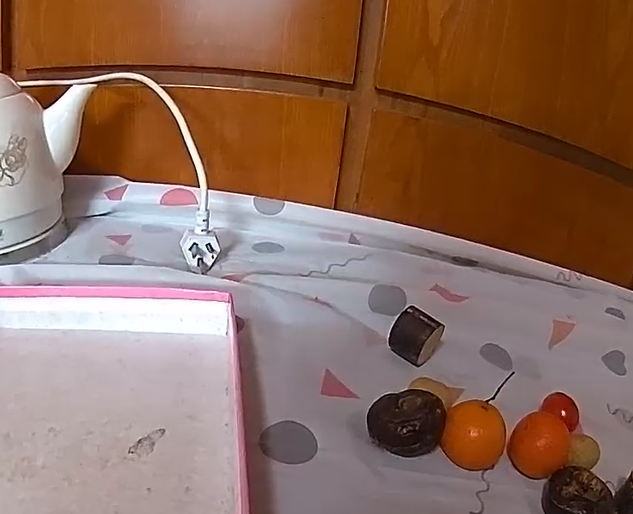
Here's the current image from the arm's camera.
The camera is separated from point (159, 410) by 0.257 m.
Judging by eye, point (134, 283) is 0.365 m from the camera.
Of the pair point (347, 327) and point (337, 370), the one farther out is point (347, 327).
Measured from the camera, point (30, 85) is 0.497 m away.
Between point (125, 288) and point (632, 282), the one that lies farther from the camera is point (632, 282).
